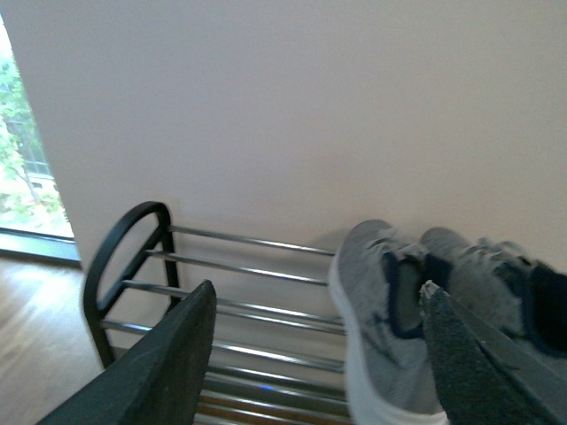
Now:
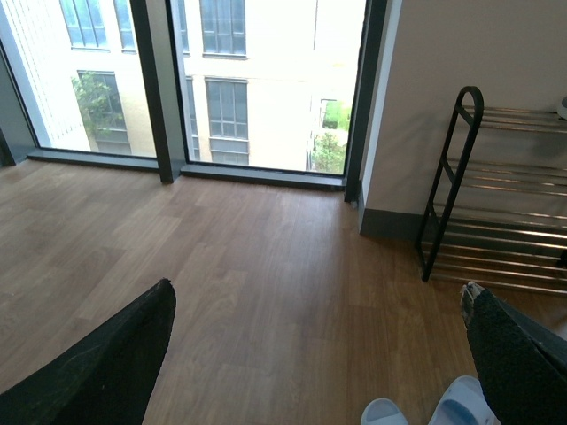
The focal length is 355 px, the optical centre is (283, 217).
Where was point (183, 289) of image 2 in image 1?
hidden
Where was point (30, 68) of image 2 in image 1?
out of view
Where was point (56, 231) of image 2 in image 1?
out of view
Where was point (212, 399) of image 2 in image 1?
out of view
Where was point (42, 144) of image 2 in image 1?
out of view
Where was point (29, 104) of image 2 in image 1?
out of view
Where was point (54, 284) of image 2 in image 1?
out of view
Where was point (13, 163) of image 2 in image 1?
out of view
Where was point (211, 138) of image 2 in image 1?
hidden
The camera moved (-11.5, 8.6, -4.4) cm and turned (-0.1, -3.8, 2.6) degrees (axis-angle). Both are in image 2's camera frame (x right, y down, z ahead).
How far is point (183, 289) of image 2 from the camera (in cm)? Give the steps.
In image 1: hidden, so can't triangulate
Estimated depth ≈ 93.2 cm
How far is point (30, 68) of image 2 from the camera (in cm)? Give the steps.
In image 1: out of view, so can't triangulate
Estimated depth ≈ 158.9 cm
